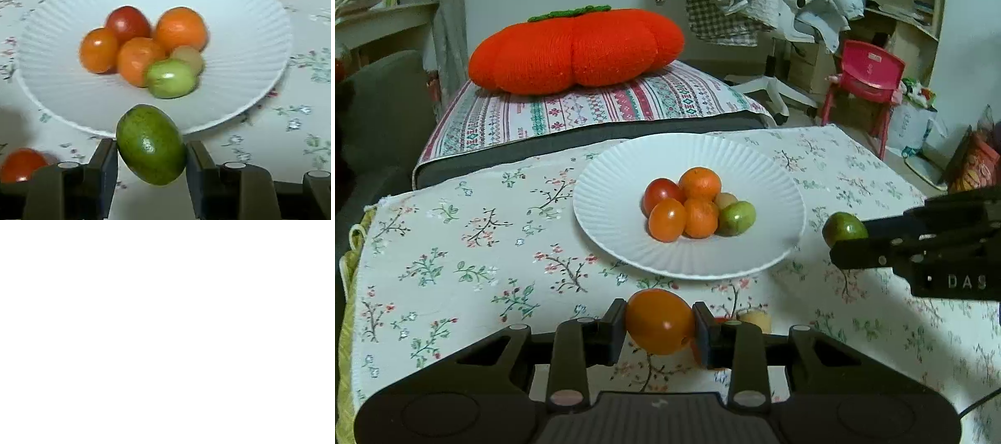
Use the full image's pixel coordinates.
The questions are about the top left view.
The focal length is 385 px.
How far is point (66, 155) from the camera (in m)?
0.256
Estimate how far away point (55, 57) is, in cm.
29.5
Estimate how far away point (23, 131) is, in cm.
27.5
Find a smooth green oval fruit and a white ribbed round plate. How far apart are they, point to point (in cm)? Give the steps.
Smooth green oval fruit: at (152, 144), depth ≈ 13.3 cm
White ribbed round plate: at (232, 14), depth ≈ 31.8 cm
Difference in the image plane ≈ 9.6 cm
Depth difference = 31.8 − 13.3 = 18.5 cm
Distance = √(difference in the image plane² + depth difference²) = √(9.6² + 18.5²) = 20.8 cm
